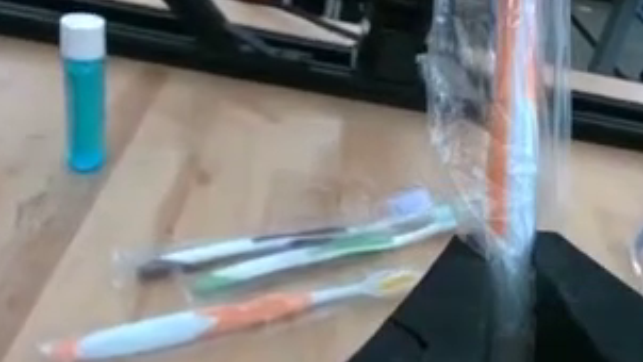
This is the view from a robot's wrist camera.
Query: What depth would a depth sensor at the camera report for pixel (420, 84)? (Unit: centimetres) A rough figure will do. Leave out the unit.
Result: 58
Query: Compute the norm of the vector from pixel (282, 254) to pixel (33, 273). (Unit: centimetres) A rough figure will do. Leave out the unit.
Result: 12
Query: From the camera's point of view, is pixel (282, 254) or pixel (548, 73) farther away?
Result: pixel (282, 254)
Query: Who's farther from the camera here, pixel (637, 269) or pixel (33, 273)?
Result: pixel (637, 269)
Query: Work out how far pixel (284, 348) is from the camera's viewpoint. (Unit: centimetres) A rough figure will do. Leave out the unit.
Result: 34
